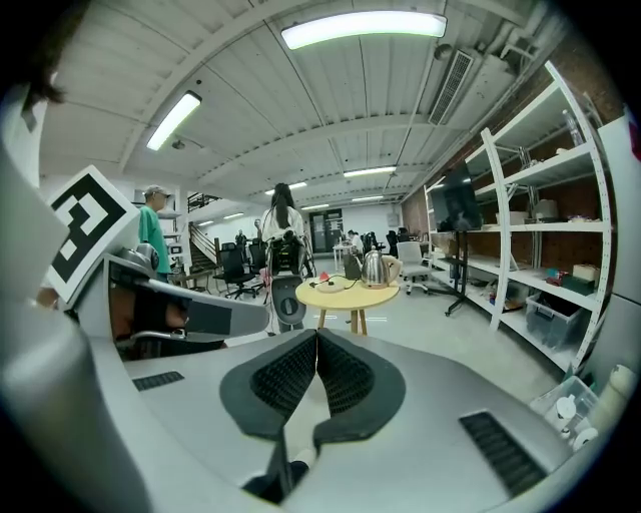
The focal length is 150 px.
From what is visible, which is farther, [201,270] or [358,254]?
[201,270]

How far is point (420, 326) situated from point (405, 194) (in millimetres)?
5173

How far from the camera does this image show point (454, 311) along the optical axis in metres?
1.46

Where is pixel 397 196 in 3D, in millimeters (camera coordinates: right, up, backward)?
(2941, 2103, -5040)

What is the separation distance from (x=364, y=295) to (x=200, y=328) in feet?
2.32

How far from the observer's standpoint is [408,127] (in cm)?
180.4

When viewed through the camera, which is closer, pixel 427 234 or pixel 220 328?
pixel 220 328

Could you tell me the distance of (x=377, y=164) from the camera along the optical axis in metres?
3.56

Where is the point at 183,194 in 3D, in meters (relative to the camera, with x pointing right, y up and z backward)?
(-3.181, 1.393, -2.752)

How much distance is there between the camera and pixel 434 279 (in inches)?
108.13

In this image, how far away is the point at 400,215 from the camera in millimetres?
5066

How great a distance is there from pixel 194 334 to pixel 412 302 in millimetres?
2488

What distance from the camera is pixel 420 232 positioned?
4522mm

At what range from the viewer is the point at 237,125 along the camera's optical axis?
176.6cm

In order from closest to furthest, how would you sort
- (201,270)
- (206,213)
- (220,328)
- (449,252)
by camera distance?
1. (220,328)
2. (449,252)
3. (201,270)
4. (206,213)

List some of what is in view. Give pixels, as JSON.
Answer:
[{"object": "shelving", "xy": [546, 227]}]

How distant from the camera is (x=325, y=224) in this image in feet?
18.55

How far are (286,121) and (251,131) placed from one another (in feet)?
2.01
